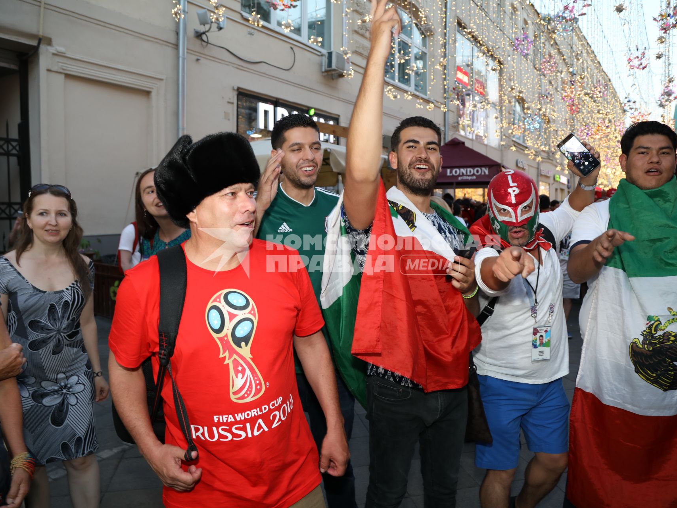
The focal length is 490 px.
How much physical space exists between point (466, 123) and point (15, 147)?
1522 cm

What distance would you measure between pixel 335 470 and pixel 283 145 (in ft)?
6.36

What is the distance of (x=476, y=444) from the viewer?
273 cm

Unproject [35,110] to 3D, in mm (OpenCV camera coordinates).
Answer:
(-4508, -2128, 7381)

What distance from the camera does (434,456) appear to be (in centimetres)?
243

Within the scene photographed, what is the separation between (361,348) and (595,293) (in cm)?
161

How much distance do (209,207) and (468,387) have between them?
1608 millimetres

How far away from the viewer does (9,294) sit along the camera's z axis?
2.64m

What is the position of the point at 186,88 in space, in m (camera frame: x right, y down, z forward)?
(-2.77, -3.02, 8.99)

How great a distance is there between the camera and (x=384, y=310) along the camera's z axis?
6.97 feet

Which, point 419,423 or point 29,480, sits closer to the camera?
point 29,480

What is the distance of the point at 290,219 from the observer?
2.91 metres

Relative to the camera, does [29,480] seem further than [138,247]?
No

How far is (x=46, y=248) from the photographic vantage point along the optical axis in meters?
2.87

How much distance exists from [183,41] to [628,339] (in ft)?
28.1

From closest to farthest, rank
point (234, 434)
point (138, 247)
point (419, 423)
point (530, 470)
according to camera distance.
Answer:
point (234, 434), point (419, 423), point (530, 470), point (138, 247)

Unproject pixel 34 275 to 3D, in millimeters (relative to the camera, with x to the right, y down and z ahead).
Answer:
(-1688, 118, 2753)

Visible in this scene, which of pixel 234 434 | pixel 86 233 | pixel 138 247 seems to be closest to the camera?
pixel 234 434

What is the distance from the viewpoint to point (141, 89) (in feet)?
27.9

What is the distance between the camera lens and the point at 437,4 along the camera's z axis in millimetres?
15487

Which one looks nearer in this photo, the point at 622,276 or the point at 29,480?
the point at 29,480

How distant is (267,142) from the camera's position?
7194mm

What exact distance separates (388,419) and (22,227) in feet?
7.73
